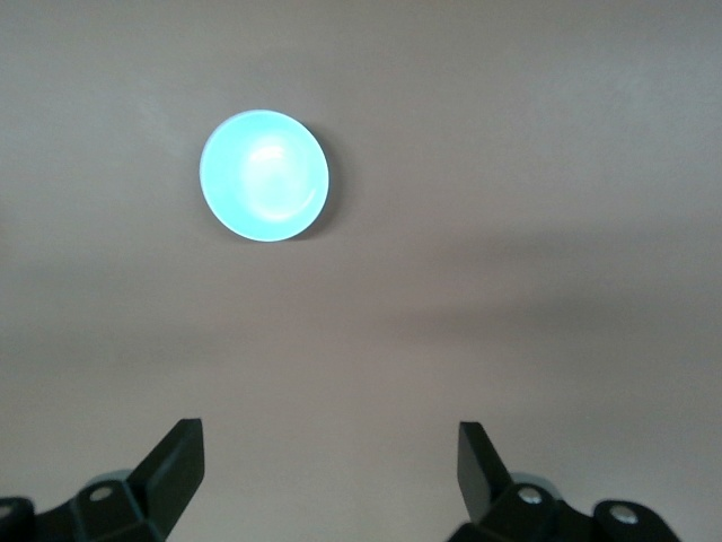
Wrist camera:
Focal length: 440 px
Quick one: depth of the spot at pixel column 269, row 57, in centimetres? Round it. Somewhere near 43 cm.
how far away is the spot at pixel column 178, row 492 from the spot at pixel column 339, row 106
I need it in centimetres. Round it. ~39 cm
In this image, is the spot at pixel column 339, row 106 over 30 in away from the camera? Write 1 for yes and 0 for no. 0
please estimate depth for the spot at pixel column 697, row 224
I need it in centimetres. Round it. Close to 46 cm.
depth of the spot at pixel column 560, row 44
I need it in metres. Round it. Roughly 0.42 m.
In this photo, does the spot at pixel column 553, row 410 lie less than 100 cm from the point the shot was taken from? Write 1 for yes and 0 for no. 1
